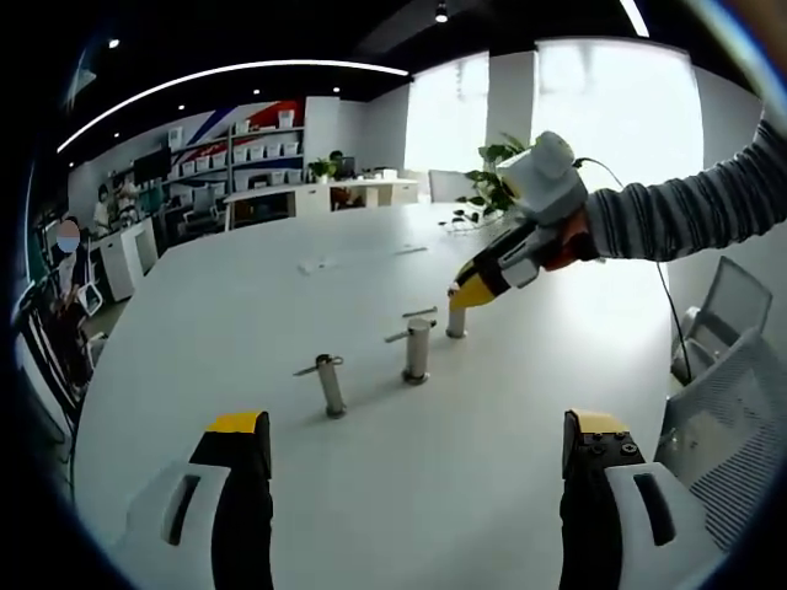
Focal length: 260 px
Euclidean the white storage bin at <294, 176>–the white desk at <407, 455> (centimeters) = 527.7
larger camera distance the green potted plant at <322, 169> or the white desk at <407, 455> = green potted plant
